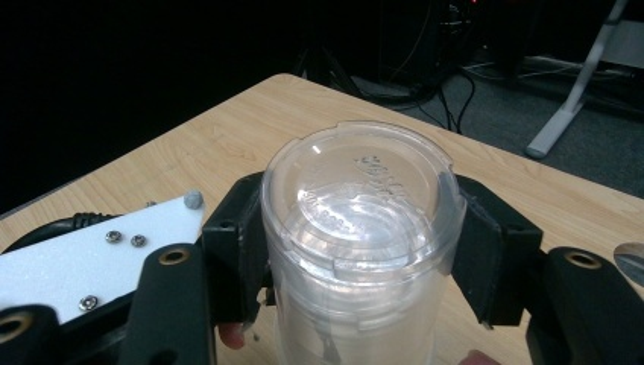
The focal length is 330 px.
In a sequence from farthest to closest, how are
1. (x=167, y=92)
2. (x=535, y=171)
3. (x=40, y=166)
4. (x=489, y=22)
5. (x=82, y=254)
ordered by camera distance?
(x=489, y=22)
(x=167, y=92)
(x=40, y=166)
(x=535, y=171)
(x=82, y=254)

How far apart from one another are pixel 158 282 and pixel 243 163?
37.5 centimetres

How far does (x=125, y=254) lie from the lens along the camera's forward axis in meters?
0.105

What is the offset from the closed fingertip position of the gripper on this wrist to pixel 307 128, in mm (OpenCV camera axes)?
(-28, -82, 355)

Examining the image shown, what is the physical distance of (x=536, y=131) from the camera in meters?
1.367

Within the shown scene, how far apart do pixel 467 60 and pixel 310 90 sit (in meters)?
1.594

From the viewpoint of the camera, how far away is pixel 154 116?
40.01 inches

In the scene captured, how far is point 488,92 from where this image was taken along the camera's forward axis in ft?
5.321

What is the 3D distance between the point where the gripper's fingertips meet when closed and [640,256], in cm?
34.0

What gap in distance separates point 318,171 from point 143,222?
0.068 meters

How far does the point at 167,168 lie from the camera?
42.8cm

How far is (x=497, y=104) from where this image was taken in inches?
60.51

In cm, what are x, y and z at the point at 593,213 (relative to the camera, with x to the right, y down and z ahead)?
(26.6, 3.1, 32.0)

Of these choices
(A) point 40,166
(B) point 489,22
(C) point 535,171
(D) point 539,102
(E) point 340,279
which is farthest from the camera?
(B) point 489,22

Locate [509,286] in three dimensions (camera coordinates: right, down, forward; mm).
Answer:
(41, 23, 71)

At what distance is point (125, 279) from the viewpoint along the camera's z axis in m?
0.100

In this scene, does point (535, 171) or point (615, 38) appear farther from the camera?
point (615, 38)

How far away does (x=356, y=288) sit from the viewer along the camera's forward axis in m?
0.069

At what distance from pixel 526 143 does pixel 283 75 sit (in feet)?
3.780

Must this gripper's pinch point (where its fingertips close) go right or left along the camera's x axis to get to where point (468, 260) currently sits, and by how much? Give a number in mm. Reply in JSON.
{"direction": "right", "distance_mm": 28}

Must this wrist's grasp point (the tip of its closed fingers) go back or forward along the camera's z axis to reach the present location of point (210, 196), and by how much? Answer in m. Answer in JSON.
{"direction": "forward", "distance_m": 0.270}

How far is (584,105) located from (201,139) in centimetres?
169.6

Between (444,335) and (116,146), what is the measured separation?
1.037m

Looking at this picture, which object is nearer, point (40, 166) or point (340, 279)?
point (340, 279)

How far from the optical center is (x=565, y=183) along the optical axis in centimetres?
35.1

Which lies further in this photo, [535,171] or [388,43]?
[388,43]

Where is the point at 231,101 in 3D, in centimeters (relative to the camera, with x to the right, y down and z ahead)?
(-14.8, -13.3, 54.2)
